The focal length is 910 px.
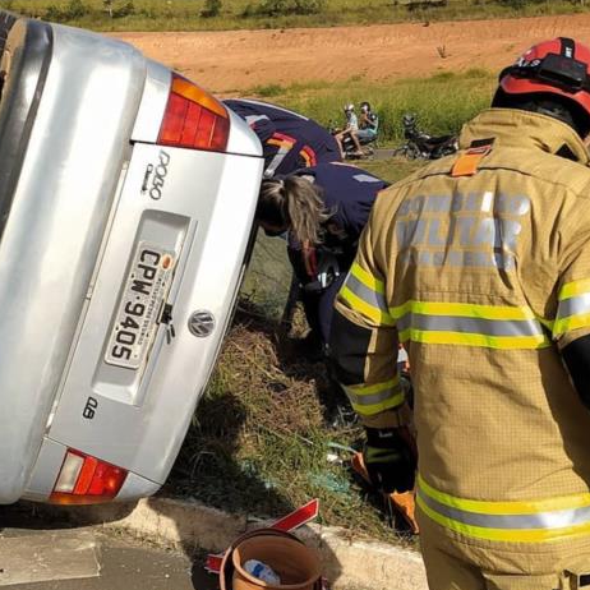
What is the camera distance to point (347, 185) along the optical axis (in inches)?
182

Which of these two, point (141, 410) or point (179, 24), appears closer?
point (141, 410)

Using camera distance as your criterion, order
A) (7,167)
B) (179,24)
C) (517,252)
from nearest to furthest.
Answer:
(517,252) → (7,167) → (179,24)

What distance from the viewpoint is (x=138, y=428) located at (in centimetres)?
308

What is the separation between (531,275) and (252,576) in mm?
1812

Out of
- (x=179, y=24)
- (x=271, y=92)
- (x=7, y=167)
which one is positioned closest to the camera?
(x=7, y=167)

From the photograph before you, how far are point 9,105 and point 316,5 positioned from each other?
7291 cm

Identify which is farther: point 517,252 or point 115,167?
point 115,167

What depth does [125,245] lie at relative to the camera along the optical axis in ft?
9.72

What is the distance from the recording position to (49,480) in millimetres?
2998

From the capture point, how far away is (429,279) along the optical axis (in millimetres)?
2128

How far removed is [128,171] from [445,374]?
1.33m

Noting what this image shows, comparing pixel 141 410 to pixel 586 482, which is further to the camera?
pixel 141 410

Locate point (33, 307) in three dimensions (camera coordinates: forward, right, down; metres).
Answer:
(2.82, -0.82, 0.04)

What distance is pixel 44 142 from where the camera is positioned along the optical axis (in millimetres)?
2806

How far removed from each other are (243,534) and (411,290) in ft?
5.77

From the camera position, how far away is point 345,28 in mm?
60728

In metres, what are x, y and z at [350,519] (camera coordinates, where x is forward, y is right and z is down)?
(3.81, 0.24, 0.95)

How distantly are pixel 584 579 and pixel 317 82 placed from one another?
45.9 m

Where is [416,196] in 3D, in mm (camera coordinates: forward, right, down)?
(2202, 292, -236)

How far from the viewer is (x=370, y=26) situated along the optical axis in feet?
203

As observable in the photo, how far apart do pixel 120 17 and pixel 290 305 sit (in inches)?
2675

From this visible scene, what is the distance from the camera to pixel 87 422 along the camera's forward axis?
3001 mm
